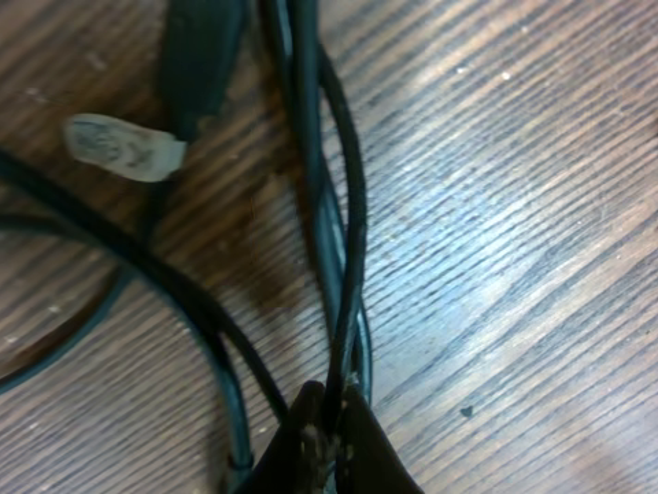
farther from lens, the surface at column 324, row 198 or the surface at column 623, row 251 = surface at column 623, row 251
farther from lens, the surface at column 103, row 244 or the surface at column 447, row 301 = surface at column 447, row 301
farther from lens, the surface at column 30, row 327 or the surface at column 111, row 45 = surface at column 30, row 327
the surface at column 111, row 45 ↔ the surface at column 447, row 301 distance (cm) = 9.4
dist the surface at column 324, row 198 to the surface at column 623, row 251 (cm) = 8.4
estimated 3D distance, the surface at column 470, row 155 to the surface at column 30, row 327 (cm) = 10.8
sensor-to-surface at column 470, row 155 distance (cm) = 9.9
